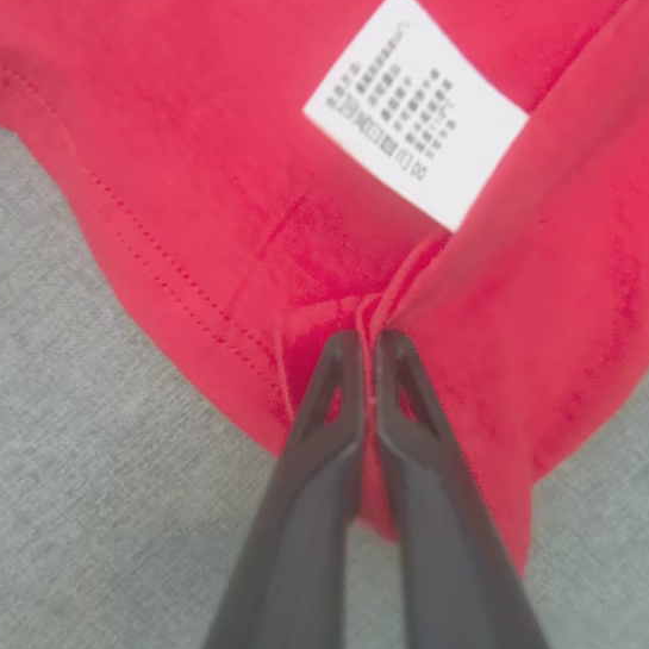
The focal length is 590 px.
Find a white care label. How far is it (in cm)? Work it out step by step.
Position in the image: (405, 105)
Opposite edges: (346, 47), (494, 166)
Size in the image = sqrt((494 - 346)**2 + (166 - 47)**2) = 190 px
Physical size ~ 4.4 cm
Distance = focal length * physical size / size in the image = 590 * 4.4 / 190 = 13.7 cm
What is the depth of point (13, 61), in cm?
13.7
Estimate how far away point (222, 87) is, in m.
0.140
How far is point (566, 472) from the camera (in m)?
0.137
